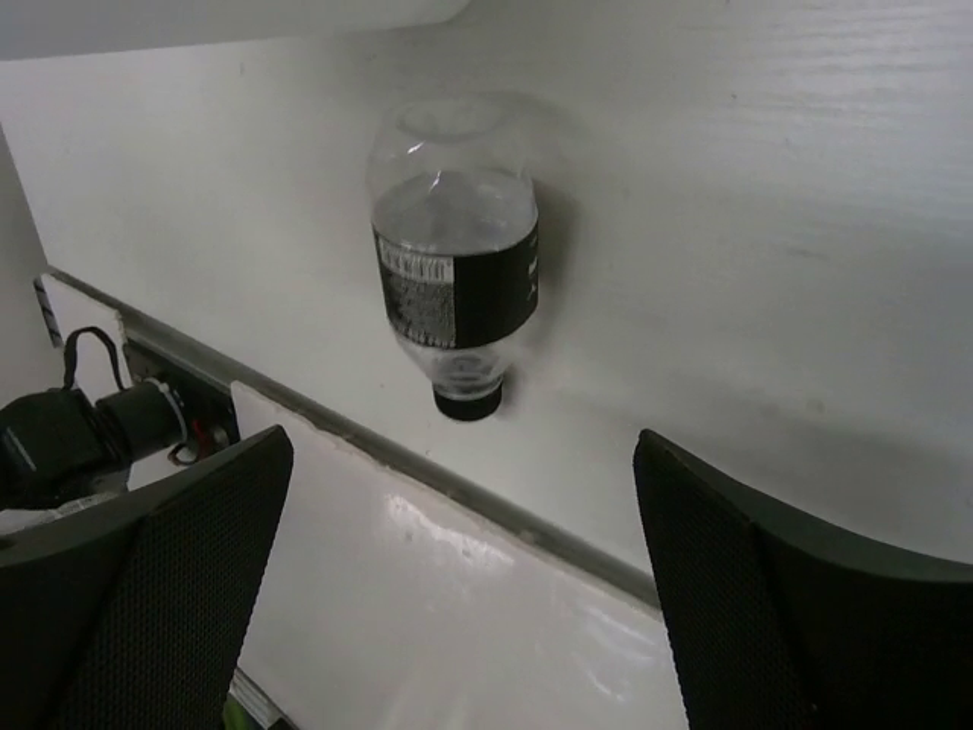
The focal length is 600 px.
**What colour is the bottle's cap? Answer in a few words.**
The cap is black.

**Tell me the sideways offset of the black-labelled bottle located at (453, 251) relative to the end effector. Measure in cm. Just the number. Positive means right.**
-0.5

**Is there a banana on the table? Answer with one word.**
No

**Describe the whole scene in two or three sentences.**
A clear plastic bottle with a dark label and a barcode lies on a pale surface, partly filled with clear liquid. Two dark, textured gripper fingers reach in from the lower corners. At the left there is a black device with a cable, next to the edge of the surface.

